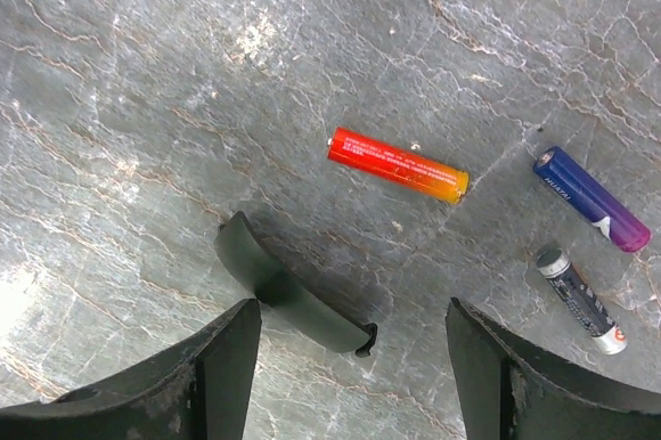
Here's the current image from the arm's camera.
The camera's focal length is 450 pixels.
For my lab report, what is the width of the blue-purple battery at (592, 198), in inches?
0.4
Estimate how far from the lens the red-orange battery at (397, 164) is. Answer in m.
0.132
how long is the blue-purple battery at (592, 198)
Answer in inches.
1.8
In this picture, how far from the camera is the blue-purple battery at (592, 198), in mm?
136
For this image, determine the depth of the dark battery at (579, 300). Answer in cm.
14.5
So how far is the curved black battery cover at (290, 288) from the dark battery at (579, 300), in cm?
9.4
